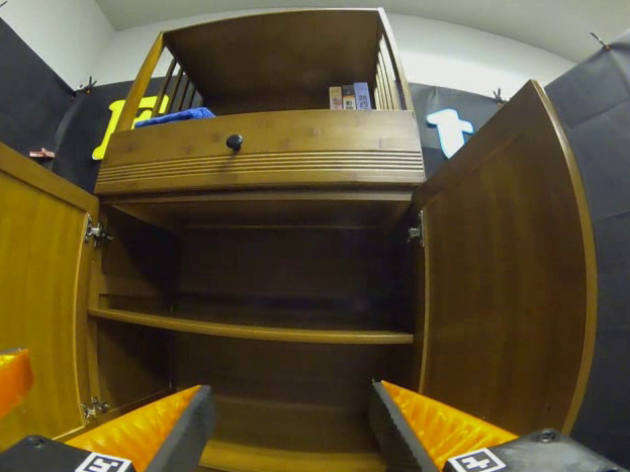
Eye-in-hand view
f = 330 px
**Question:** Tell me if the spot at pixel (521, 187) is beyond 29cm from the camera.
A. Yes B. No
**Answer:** B.

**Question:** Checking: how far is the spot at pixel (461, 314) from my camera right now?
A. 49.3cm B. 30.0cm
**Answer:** B.

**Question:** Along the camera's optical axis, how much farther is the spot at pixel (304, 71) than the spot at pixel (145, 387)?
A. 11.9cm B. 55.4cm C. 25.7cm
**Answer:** C.

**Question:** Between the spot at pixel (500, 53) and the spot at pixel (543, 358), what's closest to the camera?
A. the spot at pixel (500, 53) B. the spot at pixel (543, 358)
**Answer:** B.

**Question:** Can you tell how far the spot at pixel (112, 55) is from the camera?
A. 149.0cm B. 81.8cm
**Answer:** A.

